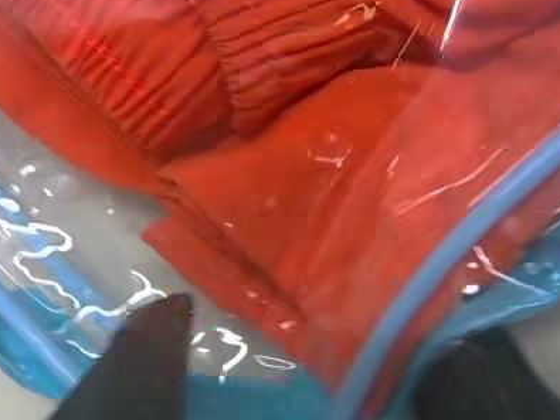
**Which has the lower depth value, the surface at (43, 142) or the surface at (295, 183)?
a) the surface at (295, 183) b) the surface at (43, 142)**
a)

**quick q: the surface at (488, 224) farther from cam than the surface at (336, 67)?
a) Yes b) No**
b)

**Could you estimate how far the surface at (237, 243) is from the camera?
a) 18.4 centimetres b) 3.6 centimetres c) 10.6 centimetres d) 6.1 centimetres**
c)

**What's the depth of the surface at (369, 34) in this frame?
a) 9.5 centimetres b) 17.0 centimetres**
a)

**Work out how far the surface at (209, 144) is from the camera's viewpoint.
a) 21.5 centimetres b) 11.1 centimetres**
b)

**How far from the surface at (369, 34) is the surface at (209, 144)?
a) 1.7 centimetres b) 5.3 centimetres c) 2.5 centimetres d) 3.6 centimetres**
d)

